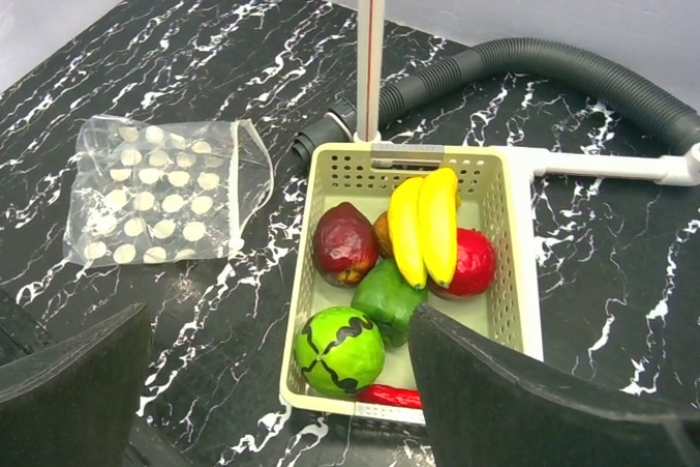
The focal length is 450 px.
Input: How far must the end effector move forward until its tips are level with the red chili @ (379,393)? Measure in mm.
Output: about 88 mm
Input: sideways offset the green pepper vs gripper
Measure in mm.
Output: 106 mm to the right
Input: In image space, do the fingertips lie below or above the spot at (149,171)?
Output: below
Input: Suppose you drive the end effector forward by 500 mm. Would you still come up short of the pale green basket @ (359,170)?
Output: no
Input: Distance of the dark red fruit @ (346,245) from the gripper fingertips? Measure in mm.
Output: about 320 mm
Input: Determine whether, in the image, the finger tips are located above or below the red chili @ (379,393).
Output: above
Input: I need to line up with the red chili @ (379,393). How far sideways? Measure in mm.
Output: 99 mm to the right
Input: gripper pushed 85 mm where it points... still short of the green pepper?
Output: yes
